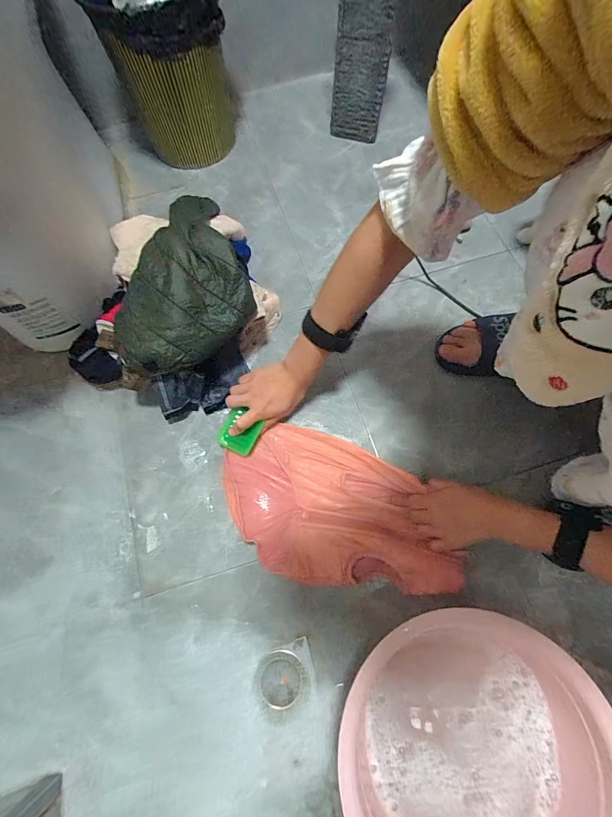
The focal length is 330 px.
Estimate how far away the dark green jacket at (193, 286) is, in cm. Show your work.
Endpoints: (185, 196), (185, 371)
Physical size ≈ 26.0 cm
Size in the image = 371 - 196 = 175 px
Distance from the camera = focal length × physical size / size in the image = 330 × 26.0 / 175 = 49.0 cm
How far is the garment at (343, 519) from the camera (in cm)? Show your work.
Endpoints: (240, 534), (461, 554)
Physical size ≈ 33.2 cm
Size in the image = √((461 - 240)² + (554 - 534)²) = 222 px
Distance from the camera = focal length × physical size / size in the image = 330 × 33.2 / 222 = 49.4 cm
